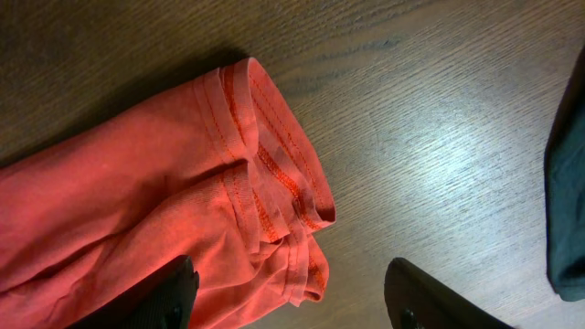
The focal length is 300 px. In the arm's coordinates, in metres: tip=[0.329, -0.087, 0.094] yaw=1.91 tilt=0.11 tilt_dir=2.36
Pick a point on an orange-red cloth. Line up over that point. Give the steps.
Orange-red cloth: at (192, 179)
Spot straight below the gripper: (276, 165)
Offset right in the picture ≈ -0.046 m
Offset up in the picture ≈ -0.002 m
Picture right, in the arm's axes = (cos(yaw), sin(yaw)) = (cos(1.91), sin(1.91)) = (-0.333, 0.943)
Picture up, in the arm's axes = (-sin(yaw), cos(yaw)) = (-0.943, -0.333)
Move = offset right × picture right + offset up × picture up = -0.046 × (-0.333, 0.943) + (-0.002) × (-0.943, -0.333) = (0.017, -0.043) m
Target = tip + move = (0.329, -0.087) + (0.017, -0.043) = (0.346, -0.130) m
Length of the move = √(0.017² + (-0.043)²) = 0.046 m
Lined up to begin with (within 0.02 m)? 0.046 ≥ 0.02, so no
